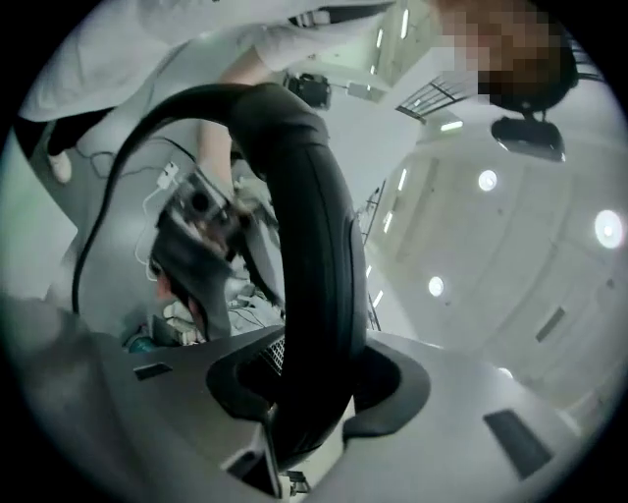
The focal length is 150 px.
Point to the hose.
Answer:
[309,296]

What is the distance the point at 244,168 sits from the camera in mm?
2079

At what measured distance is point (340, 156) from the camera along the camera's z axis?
3225 millimetres
